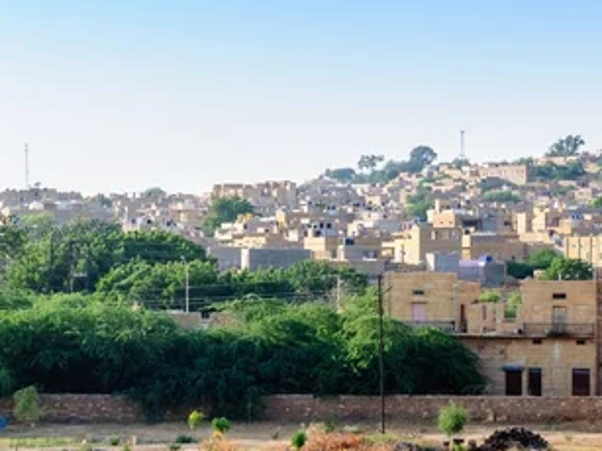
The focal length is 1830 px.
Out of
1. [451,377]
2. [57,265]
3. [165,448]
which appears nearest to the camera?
[165,448]

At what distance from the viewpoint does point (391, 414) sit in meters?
45.5

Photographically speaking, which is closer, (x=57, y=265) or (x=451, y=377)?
(x=451, y=377)

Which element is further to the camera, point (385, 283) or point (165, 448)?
point (385, 283)

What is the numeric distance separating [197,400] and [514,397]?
808 cm

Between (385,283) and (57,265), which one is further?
(57,265)

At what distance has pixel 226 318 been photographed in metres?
55.0

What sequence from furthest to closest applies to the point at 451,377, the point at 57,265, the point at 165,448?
the point at 57,265
the point at 451,377
the point at 165,448

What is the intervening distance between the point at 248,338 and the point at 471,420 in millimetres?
6847

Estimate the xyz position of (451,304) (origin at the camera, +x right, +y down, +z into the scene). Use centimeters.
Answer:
(421, 221, 5074)

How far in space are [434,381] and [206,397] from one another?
19.6ft

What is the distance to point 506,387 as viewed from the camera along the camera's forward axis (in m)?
48.7

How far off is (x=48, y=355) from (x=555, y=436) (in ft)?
44.7

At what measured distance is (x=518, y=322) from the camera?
48.7 metres

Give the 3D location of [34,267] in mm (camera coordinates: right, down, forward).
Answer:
(-11501, 1820, 79373)

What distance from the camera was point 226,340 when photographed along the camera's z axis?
4819 cm

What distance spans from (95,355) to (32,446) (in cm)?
770

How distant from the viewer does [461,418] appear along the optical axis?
1605 inches

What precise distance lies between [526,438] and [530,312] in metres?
9.98

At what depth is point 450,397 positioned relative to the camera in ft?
148

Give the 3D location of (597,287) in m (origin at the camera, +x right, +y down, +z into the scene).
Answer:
(7.94, 1.66, 48.71)

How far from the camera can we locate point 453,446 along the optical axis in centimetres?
3887

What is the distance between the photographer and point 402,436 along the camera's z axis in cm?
4178
